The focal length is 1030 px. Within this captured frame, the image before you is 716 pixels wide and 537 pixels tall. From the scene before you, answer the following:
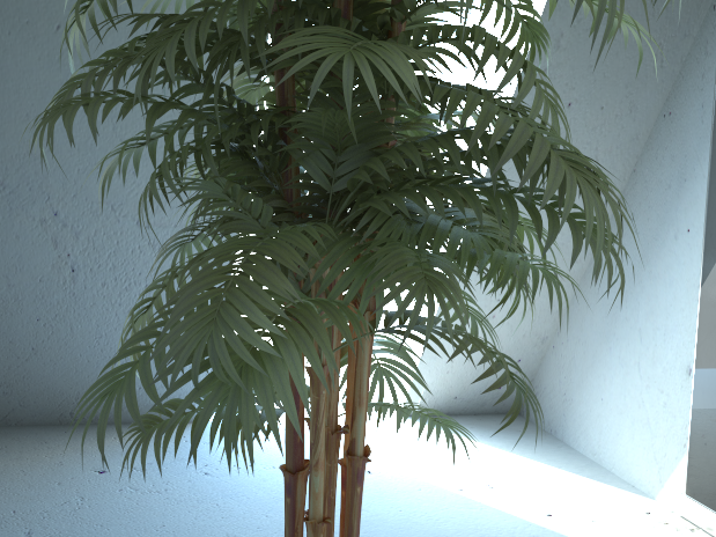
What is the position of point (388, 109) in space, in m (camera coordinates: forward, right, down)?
(1.42, 0.04, -0.22)

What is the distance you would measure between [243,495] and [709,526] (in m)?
1.17

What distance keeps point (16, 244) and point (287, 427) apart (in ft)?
4.84

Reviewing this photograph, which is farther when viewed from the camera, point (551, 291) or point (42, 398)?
point (42, 398)

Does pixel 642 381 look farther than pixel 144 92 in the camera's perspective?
Yes

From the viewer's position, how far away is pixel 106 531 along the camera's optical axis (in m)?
2.40

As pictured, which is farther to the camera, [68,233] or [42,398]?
[42,398]

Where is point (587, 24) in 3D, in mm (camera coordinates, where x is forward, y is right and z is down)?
(2560, 569, -606)

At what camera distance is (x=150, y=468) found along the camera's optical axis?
287cm

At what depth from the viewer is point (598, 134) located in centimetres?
283

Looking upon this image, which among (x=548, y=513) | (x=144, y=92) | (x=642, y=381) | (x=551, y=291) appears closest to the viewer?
(x=551, y=291)

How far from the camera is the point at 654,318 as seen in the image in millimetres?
2835

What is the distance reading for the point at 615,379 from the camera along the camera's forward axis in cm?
303

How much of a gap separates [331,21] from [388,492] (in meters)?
1.64

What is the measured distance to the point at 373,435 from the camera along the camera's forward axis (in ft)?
10.8

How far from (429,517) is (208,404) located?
1675mm

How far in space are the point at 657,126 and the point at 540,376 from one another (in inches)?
40.8

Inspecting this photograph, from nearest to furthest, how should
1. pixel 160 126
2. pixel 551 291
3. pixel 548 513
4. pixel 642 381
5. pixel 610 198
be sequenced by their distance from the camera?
pixel 610 198
pixel 551 291
pixel 160 126
pixel 548 513
pixel 642 381

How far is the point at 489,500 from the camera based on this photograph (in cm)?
275

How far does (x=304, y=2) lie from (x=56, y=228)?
144 centimetres

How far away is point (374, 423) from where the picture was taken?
3455 millimetres

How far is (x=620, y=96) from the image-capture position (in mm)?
2743

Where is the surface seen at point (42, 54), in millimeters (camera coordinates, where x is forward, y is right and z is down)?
(2324, -727, -491)
